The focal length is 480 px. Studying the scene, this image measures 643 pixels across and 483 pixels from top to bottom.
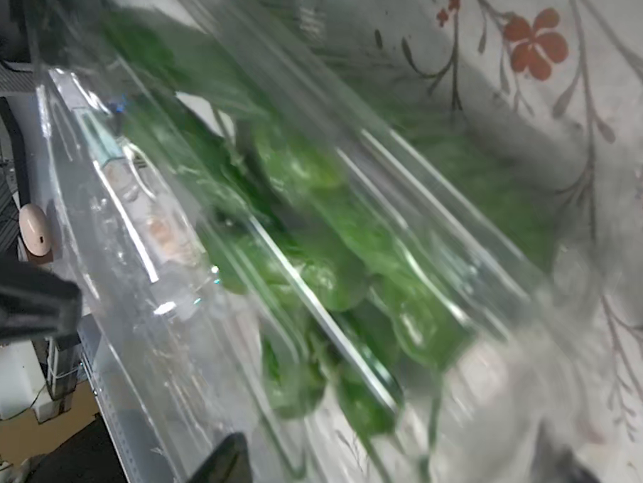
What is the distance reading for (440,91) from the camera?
0.125 metres

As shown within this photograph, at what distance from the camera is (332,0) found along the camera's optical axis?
5.81 inches

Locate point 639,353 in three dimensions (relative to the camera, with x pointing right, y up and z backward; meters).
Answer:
(0.074, -0.024, -0.103)

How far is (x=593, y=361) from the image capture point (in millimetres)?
113

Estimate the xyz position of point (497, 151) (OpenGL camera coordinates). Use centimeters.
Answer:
(4.6, 2.2, -11.6)

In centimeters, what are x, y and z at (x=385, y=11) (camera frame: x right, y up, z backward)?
(1.9, 6.2, -13.2)

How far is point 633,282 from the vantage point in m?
0.099

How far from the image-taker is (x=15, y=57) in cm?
17.9

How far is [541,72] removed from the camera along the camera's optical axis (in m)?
0.101

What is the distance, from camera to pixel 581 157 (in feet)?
0.327

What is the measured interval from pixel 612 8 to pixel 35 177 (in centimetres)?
65.6

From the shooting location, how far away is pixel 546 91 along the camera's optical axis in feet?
0.332

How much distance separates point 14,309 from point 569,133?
12.5cm

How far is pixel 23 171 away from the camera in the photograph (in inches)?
24.91
